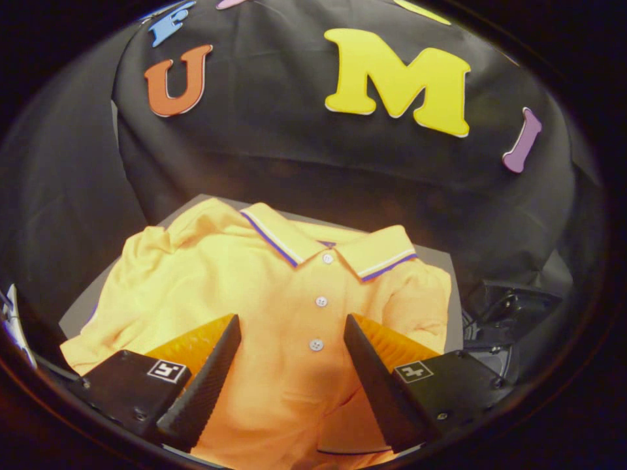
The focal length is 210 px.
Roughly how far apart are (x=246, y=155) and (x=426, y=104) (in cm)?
51.0

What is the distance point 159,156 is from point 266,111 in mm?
459

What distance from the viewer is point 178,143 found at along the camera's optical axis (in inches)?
20.53

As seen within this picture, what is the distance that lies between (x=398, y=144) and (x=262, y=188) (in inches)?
16.32

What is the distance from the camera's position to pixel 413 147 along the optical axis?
43.9cm

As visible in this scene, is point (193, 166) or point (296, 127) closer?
point (296, 127)

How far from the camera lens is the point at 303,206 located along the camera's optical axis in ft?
2.095

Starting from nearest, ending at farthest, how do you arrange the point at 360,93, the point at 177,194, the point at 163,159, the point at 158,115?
the point at 360,93 < the point at 158,115 < the point at 163,159 < the point at 177,194

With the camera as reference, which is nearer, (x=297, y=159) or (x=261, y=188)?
(x=297, y=159)

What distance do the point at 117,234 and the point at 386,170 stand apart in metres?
1.063

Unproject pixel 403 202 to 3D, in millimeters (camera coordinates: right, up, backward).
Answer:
(260, 109, -563)

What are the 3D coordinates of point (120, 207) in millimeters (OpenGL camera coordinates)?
(-808, 141, -594)

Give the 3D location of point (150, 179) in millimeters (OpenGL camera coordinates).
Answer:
(-650, 262, -629)

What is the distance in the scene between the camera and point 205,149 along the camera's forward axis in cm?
53.3

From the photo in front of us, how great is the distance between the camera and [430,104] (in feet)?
1.095

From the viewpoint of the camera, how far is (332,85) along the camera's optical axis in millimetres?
360

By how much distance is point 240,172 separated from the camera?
58.5cm

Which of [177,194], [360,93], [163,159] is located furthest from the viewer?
[177,194]

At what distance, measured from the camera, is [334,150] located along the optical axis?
0.492 m

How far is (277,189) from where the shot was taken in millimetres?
609

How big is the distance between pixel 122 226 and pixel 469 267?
1486 millimetres

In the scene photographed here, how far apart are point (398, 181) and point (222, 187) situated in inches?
21.47

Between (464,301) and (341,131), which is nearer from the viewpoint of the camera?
(341,131)
